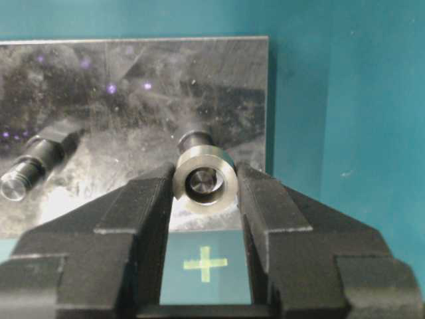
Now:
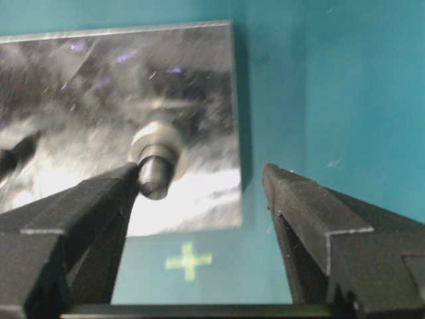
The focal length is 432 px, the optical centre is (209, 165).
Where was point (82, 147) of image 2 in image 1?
[122, 146]
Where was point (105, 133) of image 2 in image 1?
[145, 134]
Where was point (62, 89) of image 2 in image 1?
[109, 89]
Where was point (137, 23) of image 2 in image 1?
[178, 34]
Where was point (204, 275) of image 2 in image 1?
[219, 277]
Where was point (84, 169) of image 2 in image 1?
[121, 167]
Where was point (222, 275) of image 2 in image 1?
[236, 277]
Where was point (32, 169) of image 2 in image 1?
[73, 164]
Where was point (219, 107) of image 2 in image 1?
[252, 113]
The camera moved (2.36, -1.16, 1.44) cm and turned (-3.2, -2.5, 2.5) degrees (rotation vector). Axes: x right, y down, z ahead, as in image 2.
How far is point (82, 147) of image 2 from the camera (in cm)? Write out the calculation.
In image 1: (122, 146)
Lens distortion: small
Corrected for the turn = (122, 146) rotated by (3.2, 2.5, -2.5) degrees = (140, 125)
Shift in x = 140 - 82 = 58 px
Pixels from centre = 140 - 209 = -69 px
Depth = (focal length * move right - pixels from centre * move ahead) / shift = (432 * 2.36 - (-69) * 1.44) / 58 = (1019.52 - (-99.36)) / 58 = 1118.88 / 58 = 19.3 cm
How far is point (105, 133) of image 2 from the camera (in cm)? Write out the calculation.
In image 1: (145, 134)
Lens distortion: small
Corrected for the turn = (145, 134) rotated by (3.2, 2.5, -2.5) degrees = (162, 112)
Shift in x = 162 - 105 = 57 px
Pixels from centre = 162 - 209 = -47 px
Depth = (focal length * move right - pixels from centre * move ahead) / shift = (432 * 2.36 - (-47) * 1.44) / 57 = (1019.52 - (-67.68)) / 57 = 1087.2 / 57 = 19.1 cm
